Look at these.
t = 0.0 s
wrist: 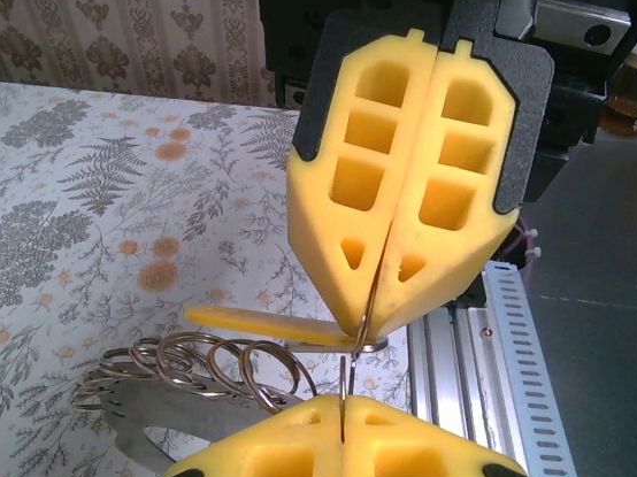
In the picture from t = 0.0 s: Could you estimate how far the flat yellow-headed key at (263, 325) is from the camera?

10.6 centimetres

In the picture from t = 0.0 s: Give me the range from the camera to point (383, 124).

9.7 centimetres

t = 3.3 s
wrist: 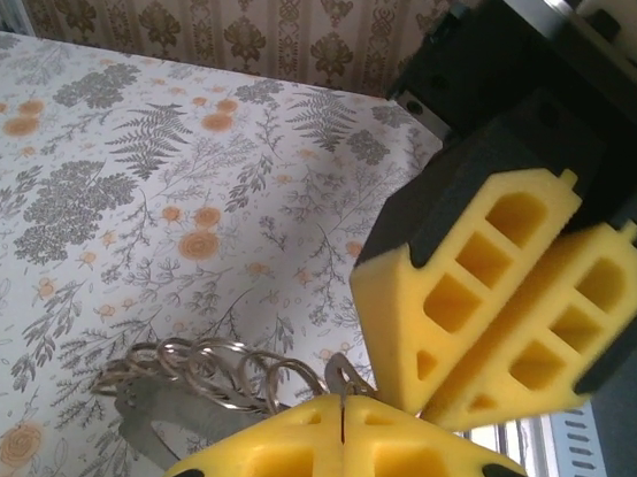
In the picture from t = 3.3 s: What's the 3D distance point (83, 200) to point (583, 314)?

51.2 centimetres

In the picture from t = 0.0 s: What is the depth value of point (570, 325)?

44.7 centimetres

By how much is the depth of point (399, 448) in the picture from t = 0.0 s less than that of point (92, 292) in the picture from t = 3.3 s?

34.9 centimetres

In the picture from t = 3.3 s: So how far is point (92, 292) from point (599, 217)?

42.4 centimetres

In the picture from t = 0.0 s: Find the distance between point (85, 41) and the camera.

72.6 centimetres

